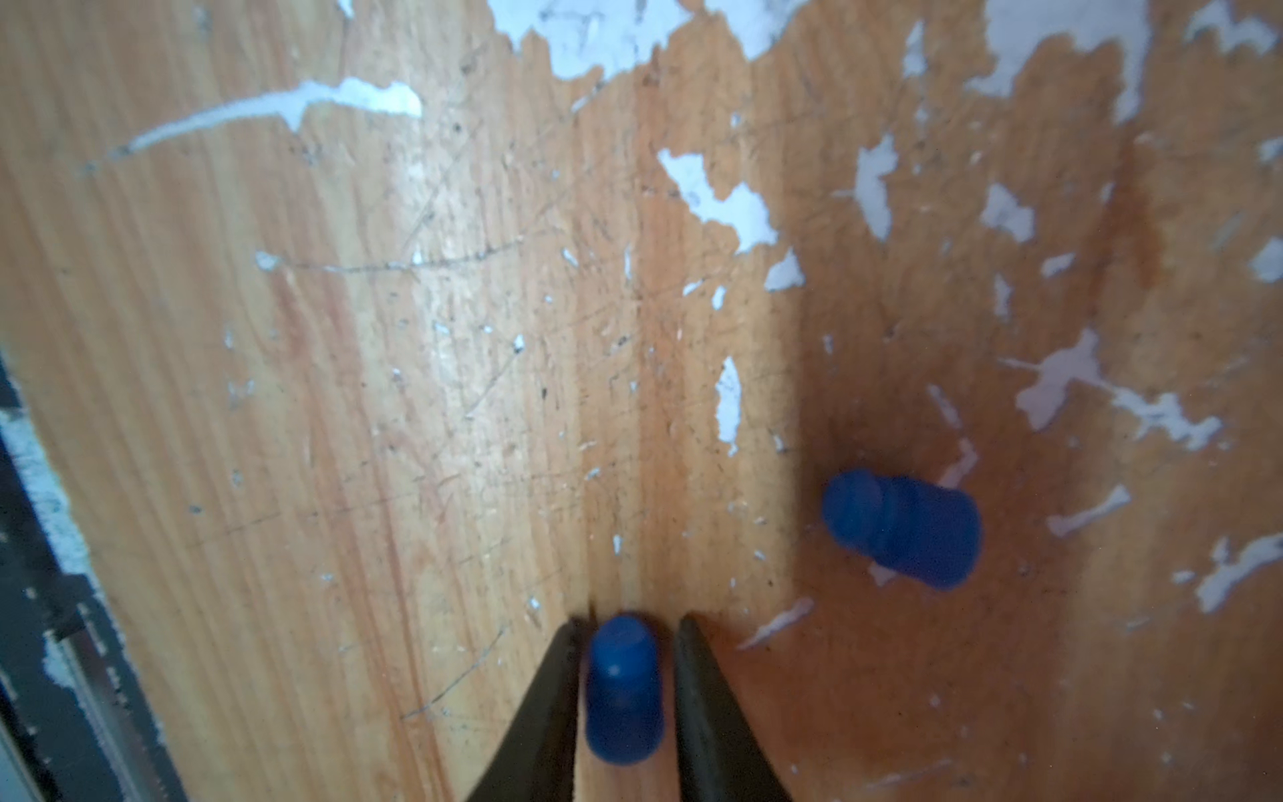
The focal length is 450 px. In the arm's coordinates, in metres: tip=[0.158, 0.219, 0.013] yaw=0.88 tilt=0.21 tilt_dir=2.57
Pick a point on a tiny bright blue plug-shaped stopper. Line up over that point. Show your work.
Tiny bright blue plug-shaped stopper: pixel (625, 695)
Going straight down, the gripper lands at: (630, 647)
Gap right in the image ≈ 0.000 m
Gap up in the image ≈ 0.000 m
Image right, in the arm's axes = (cos(yaw), sin(yaw)) = (cos(0.88), sin(0.88)) = (0.637, 0.771)
Image up, in the arm's axes = (-sin(yaw), cos(yaw)) = (-0.771, 0.637)
Move = gap right * image right + gap up * image up = 0.000 * (0.637, 0.771) + 0.000 * (-0.771, 0.637) = (0.000, 0.000) m
Target = tip + move = (0.158, 0.219) + (0.000, 0.000) = (0.158, 0.219) m
Length of the move = sqrt(0.000^2 + 0.000^2) = 0.000 m
Lined up already (within 0.02 m)? 0.000 < 0.02, so yes
